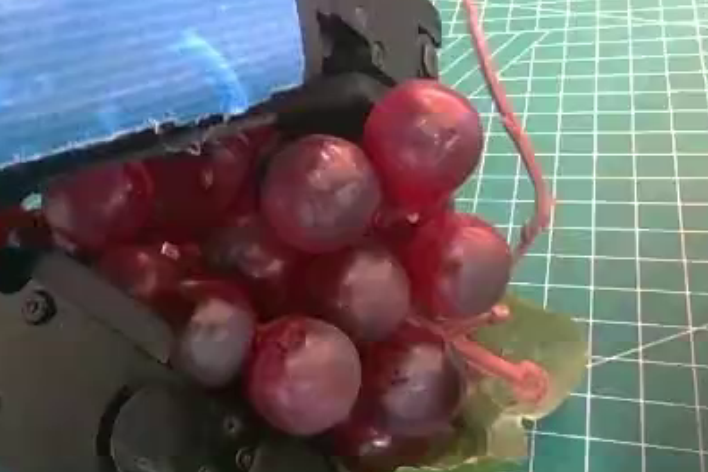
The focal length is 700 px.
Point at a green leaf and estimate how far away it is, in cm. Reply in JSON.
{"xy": [494, 392], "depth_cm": 12.7}
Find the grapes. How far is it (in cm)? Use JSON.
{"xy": [333, 274], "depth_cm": 10.9}
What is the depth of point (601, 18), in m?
0.234
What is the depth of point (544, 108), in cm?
20.6
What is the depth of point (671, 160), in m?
0.178
